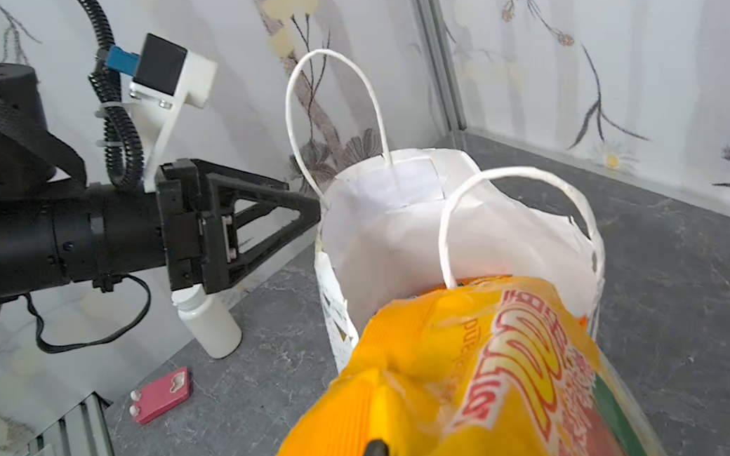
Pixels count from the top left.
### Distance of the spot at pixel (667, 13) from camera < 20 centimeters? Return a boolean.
false

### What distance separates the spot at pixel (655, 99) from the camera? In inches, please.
23.2 inches

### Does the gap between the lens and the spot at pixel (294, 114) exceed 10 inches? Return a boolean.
true

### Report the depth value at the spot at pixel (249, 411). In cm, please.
59.8 centimeters

